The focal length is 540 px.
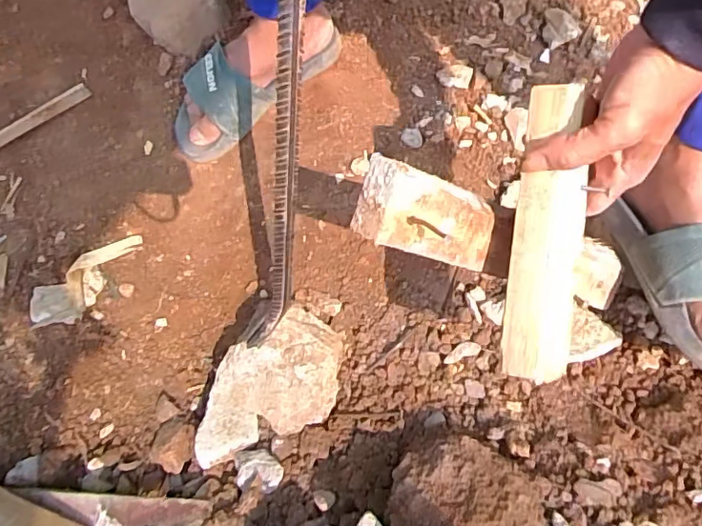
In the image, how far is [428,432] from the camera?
54.3 centimetres

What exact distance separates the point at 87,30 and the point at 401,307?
68.6cm

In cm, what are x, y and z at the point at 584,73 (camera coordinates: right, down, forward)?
(30.0, -24.4, 69.4)

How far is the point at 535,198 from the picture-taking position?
1.237ft

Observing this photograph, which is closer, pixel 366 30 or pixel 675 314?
pixel 675 314

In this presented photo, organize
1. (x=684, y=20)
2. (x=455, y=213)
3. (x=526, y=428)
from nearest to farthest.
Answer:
(x=684, y=20) < (x=455, y=213) < (x=526, y=428)

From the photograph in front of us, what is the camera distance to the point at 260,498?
54.6cm

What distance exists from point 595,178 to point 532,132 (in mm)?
62

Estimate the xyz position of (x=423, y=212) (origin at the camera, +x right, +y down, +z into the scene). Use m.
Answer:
(0.051, -0.036, 0.377)

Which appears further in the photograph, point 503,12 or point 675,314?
point 503,12

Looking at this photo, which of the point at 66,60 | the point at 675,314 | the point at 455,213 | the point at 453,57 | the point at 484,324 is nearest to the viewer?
the point at 455,213

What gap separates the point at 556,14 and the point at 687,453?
552mm

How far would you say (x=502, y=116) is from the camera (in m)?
0.67

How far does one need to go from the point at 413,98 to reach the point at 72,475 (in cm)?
64.3

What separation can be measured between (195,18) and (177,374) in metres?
0.48

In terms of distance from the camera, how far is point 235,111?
0.70 meters

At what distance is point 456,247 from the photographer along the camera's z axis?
40.4 cm

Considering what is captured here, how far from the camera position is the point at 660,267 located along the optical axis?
478 mm

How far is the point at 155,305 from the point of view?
72.1 cm

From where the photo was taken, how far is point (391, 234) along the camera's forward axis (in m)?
0.37

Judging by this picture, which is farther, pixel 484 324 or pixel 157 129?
pixel 157 129

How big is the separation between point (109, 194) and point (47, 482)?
38.9 centimetres

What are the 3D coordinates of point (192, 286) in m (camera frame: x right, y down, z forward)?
(-0.209, 0.031, 0.709)
